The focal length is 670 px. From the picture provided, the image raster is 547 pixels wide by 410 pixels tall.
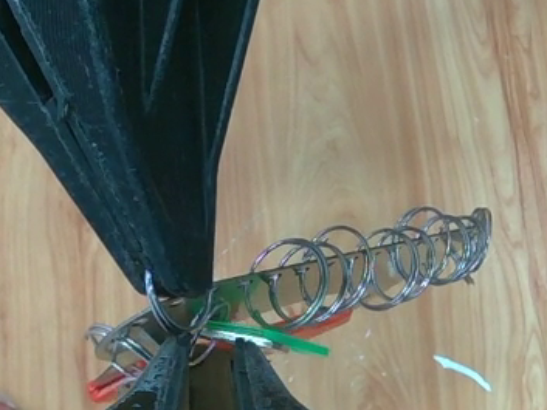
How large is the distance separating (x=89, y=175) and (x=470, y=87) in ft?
1.073

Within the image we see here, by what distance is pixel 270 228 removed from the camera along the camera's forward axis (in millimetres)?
434

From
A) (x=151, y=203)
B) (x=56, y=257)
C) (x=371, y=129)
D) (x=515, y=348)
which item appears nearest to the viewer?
(x=151, y=203)

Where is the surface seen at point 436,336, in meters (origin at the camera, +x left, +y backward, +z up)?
(-0.091, -0.381, -0.075)

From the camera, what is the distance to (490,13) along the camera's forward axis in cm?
41.6

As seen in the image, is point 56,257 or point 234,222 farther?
point 56,257

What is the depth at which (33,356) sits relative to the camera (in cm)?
47.9

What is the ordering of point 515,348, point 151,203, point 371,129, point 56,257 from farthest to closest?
1. point 56,257
2. point 371,129
3. point 515,348
4. point 151,203

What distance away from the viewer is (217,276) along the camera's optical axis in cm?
43.9

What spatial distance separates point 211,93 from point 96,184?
0.037 m

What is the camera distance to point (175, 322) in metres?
0.138

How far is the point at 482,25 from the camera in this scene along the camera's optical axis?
41.6 centimetres

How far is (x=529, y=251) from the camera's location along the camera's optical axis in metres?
0.375

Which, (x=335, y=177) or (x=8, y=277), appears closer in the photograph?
(x=335, y=177)

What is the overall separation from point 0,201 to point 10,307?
88 millimetres

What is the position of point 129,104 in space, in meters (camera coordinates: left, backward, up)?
(0.026, -0.119, 0.018)

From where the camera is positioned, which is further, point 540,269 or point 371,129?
point 371,129

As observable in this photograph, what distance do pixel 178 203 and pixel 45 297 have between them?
39.4cm

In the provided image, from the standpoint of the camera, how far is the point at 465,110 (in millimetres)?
407

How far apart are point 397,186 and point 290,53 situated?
0.393 feet

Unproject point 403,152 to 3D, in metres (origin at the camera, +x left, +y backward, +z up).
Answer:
(-0.077, -0.414, 0.030)

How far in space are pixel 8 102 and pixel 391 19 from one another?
13.91 inches

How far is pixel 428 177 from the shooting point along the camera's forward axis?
405mm
